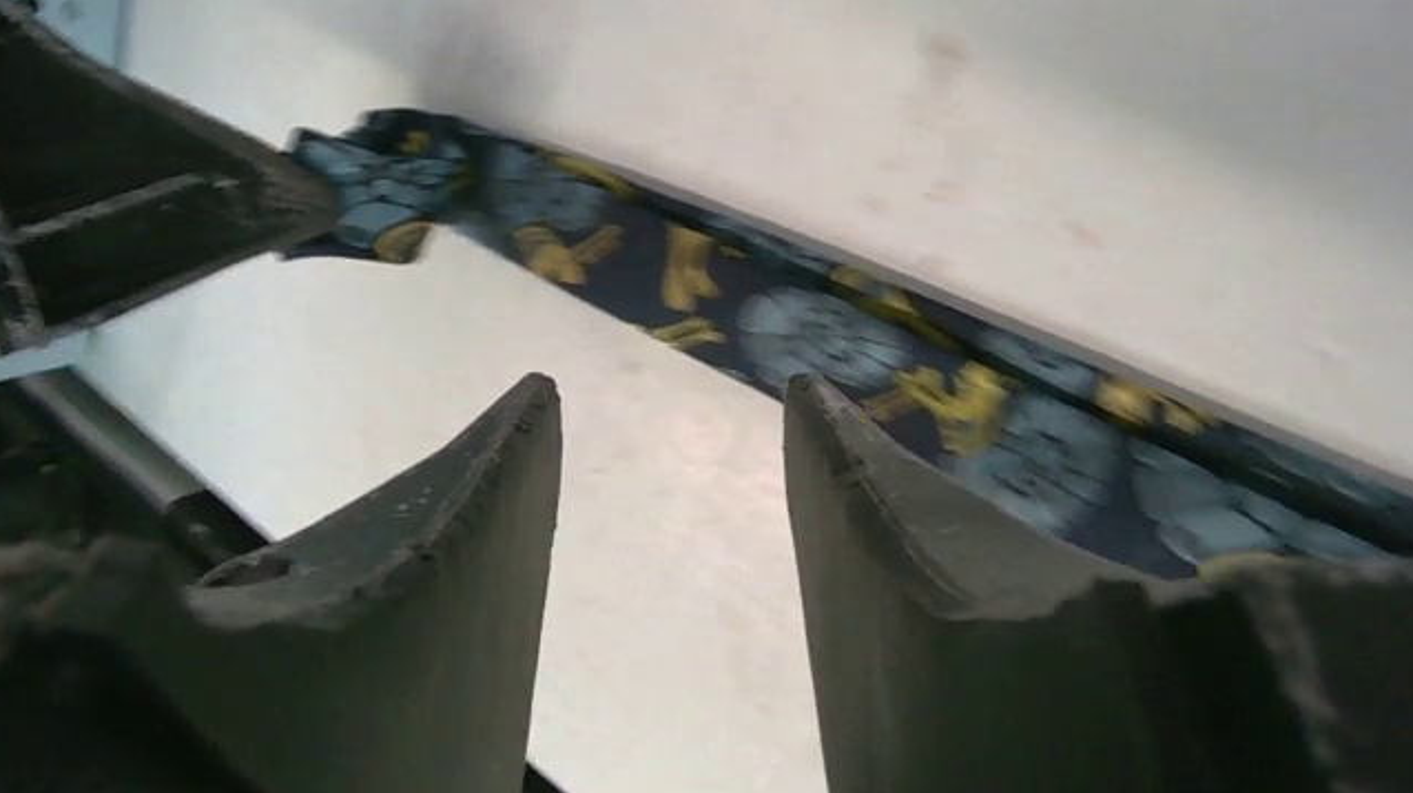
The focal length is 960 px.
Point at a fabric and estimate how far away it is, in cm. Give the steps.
Pixel: (1117, 468)
Edges: (293, 154), (1380, 555)
Size in the image = √((1380 - 293)² + (555 - 154)²) = 1159 px
True size ≈ 27.2 cm
Depth = focal length · true size / size in the image = 960 · 27.2 / 1159 = 22.5 cm
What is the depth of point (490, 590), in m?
0.104
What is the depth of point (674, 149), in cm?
27.9
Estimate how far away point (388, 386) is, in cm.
33.9
